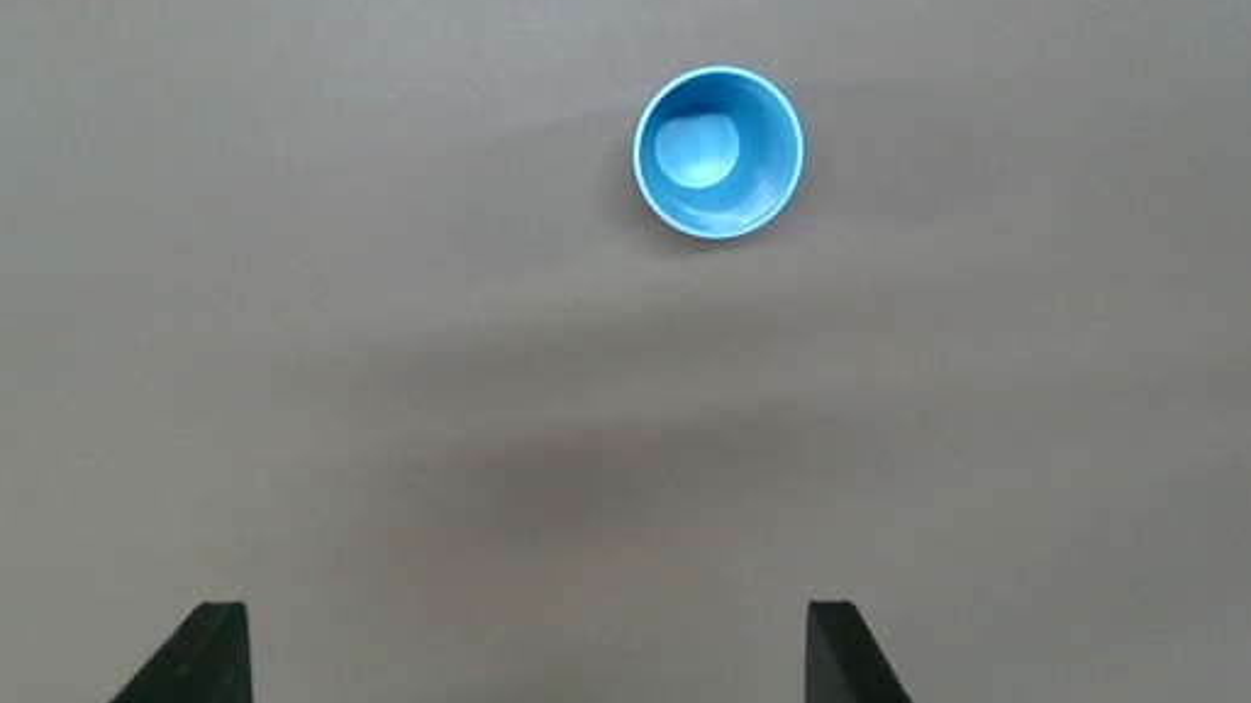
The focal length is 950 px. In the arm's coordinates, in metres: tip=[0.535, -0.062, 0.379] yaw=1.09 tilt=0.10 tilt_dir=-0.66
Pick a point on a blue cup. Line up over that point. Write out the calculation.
Blue cup: pixel (720, 137)
Where the gripper would land: (584, 248)
Error right in the picture ≈ 0.078 m
Error up in the picture ≈ 0.063 m
Picture right, in the arm's axes = (cos(yaw), sin(yaw)) = (cos(1.09), sin(1.09)) = (0.462, 0.887)
Picture up, in the arm's axes = (-sin(yaw), cos(yaw)) = (-0.887, 0.462)
Move = error right × picture right + error up × picture up = 0.078 × (0.462, 0.887) + 0.063 × (-0.887, 0.462) = (-0.020, 0.098) m
New position = tip + move = (0.535, -0.062) + (-0.020, 0.098) = (0.515, 0.036) m
Distance to move = √((-0.020)² + 0.098²) = 0.100 m
Lined up before the move (within 0.02 m)? 0.100 ≥ 0.02, so no
